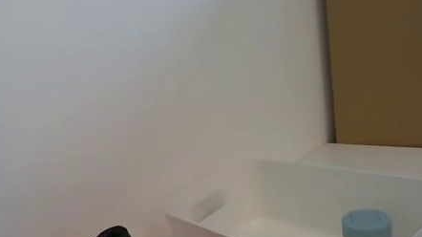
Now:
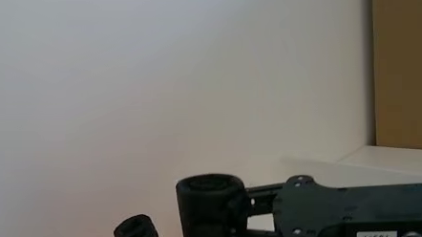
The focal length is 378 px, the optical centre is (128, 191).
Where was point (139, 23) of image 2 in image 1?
[105, 32]
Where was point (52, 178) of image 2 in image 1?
[23, 192]
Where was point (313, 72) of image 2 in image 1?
[274, 75]
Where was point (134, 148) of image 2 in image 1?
[105, 157]
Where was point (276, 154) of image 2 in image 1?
[243, 156]
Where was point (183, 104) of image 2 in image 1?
[152, 111]
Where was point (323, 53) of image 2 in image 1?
[282, 56]
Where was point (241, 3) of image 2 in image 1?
[203, 10]
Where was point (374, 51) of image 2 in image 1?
[329, 53]
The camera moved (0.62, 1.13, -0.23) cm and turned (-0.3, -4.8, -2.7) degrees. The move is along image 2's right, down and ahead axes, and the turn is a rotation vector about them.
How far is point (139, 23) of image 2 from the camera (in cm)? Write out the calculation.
Same point in image 1: (105, 32)
Lens distortion: small
Corrected for the turn = (105, 32) rotated by (0.3, 4.8, 2.7) degrees = (144, 30)
Parallax in y = 30 - 23 = 7 px, too small to triangulate
Estimated depth: about 53.0 cm
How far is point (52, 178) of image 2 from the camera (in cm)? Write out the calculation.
Same point in image 1: (23, 192)
Lens distortion: small
Corrected for the turn = (23, 192) rotated by (0.3, 4.8, 2.7) degrees = (57, 186)
Parallax in y = 186 - 178 = 8 px, too small to triangulate
Estimated depth: about 50.6 cm
